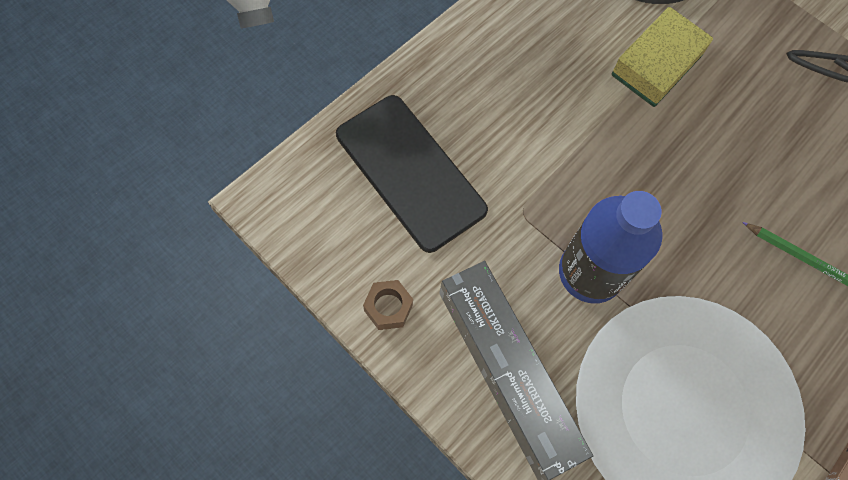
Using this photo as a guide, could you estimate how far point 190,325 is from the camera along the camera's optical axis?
1514mm

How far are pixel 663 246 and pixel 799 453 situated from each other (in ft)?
0.69

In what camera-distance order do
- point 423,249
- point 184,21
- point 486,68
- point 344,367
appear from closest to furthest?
point 423,249 < point 486,68 < point 344,367 < point 184,21

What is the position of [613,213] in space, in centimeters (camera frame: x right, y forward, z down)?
(14.5, 57.7, -2.0)

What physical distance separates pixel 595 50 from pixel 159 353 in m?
1.08

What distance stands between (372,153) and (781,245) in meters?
0.39

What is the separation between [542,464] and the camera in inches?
23.64

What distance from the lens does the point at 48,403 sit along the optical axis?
4.764ft

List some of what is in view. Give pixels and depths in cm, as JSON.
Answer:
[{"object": "plate", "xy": [688, 396], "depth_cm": 65.7}, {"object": "nut", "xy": [388, 290], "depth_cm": 67.3}]

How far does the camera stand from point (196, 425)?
4.749 ft

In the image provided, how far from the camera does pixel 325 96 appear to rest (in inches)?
67.06

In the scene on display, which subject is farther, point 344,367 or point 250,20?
point 344,367

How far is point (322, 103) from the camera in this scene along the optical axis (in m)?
1.70

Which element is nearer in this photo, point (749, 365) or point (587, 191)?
point (749, 365)

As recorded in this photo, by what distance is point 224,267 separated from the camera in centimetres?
155.7

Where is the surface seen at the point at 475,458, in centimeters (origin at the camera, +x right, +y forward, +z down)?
(4.4, 64.0, 18.5)

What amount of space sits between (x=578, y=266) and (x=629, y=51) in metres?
0.24

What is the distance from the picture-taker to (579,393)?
0.64 m
